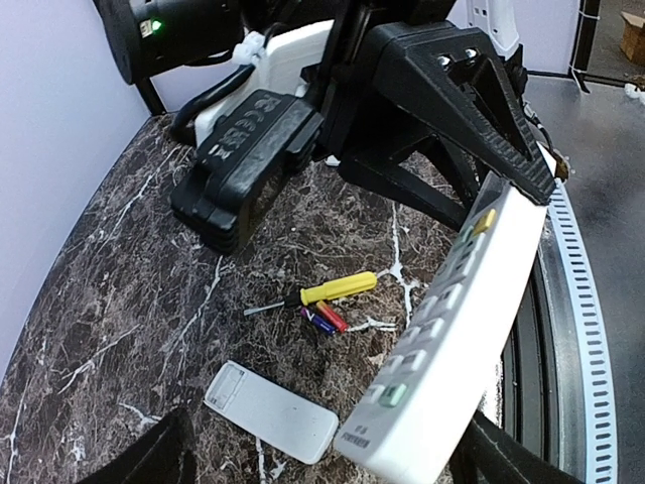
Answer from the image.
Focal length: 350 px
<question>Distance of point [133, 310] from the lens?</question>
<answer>416mm</answer>
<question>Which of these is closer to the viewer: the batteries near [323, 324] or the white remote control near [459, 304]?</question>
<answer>the white remote control</answer>
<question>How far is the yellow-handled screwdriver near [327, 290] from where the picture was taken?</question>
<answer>360mm</answer>
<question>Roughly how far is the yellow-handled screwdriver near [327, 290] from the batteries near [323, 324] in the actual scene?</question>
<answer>36mm</answer>
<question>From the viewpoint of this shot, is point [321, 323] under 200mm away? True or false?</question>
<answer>false</answer>
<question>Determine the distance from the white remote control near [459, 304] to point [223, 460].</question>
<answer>304mm</answer>
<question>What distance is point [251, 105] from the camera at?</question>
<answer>102mm</answer>
